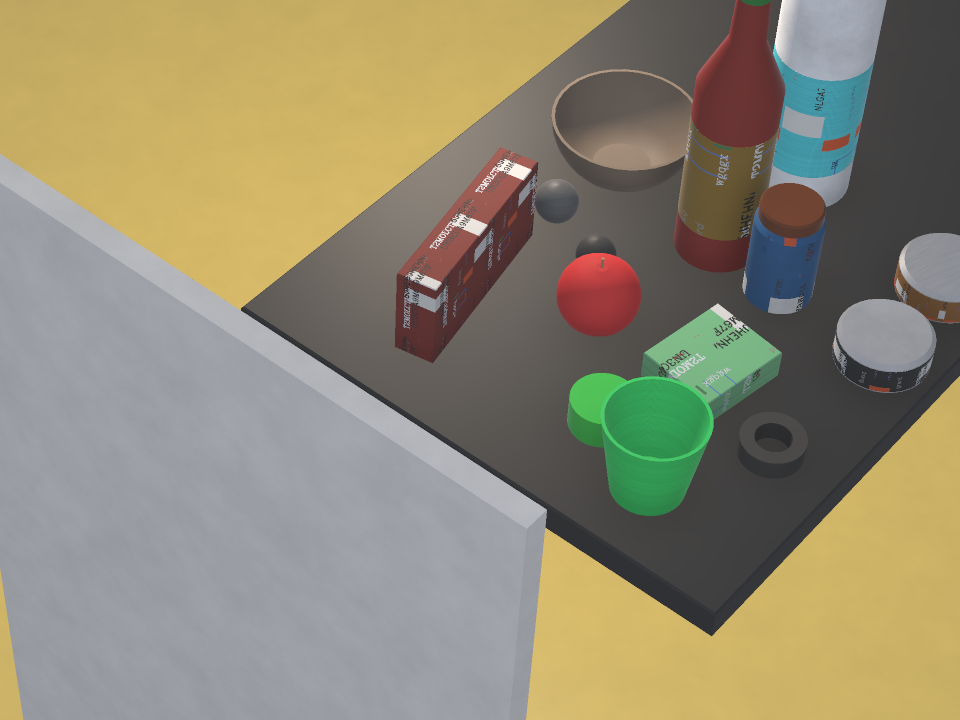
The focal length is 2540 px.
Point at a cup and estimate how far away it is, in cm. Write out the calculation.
Pixel: (653, 432)
Opposite edges: (619, 504), (674, 380)
Size in pixels = √((674 - 619)² + (504 - 380)²) = 136 px
Actual size ≈ 11.0 cm
Distance from the camera = focal length × actual size / size in pixels = 2540 × 11.0 / 136 = 205.4 cm
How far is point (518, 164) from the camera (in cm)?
220.2
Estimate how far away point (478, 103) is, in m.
3.47
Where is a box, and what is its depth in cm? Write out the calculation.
Pixel: (715, 359)
Opposite edges: (685, 326), (738, 402)
Size in pixels = √((738 - 685)² + (402 - 326)²) = 93 px
Actual size ≈ 8.1 cm
Distance from the camera = focal length × actual size / size in pixels = 2540 × 8.1 / 93 = 221.2 cm
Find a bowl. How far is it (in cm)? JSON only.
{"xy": [622, 128], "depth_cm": 236.0}
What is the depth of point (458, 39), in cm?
356.1
